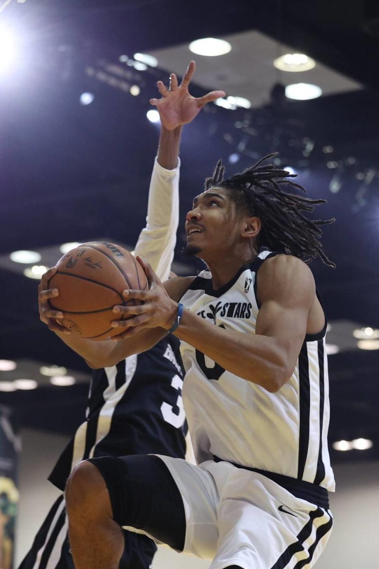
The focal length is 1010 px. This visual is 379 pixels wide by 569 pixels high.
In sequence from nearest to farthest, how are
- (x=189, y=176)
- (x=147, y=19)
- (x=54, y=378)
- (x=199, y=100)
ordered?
(x=199, y=100)
(x=147, y=19)
(x=189, y=176)
(x=54, y=378)

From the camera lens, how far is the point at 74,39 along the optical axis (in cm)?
655

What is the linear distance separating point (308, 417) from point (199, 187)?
16.7 feet

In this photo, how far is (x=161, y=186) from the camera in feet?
14.4

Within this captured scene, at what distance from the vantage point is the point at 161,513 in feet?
10.2

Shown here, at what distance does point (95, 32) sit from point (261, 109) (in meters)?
1.41

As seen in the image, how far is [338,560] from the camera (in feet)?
52.0

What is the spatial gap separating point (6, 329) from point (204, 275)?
850 centimetres

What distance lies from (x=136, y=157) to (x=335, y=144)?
1500mm

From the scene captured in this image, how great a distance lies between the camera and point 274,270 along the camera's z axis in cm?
328

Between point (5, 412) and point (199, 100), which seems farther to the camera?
point (5, 412)

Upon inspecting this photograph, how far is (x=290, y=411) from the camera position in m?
3.22

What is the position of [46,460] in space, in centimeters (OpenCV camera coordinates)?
(-238, 294, 1670)

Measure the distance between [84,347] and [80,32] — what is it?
3.62 meters

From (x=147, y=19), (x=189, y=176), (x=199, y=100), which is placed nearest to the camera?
(x=199, y=100)

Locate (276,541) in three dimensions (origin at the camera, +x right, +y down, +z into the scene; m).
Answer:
(0.27, 0.78, 3.06)

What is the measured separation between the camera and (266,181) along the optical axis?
3.77 meters

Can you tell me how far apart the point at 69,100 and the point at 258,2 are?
4.89 ft

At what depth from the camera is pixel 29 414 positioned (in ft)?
52.3

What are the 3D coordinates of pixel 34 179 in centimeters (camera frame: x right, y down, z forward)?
(-123, -84, 802)

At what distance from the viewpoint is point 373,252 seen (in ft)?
29.7

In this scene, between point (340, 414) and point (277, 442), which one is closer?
point (277, 442)

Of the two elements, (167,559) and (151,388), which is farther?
(167,559)
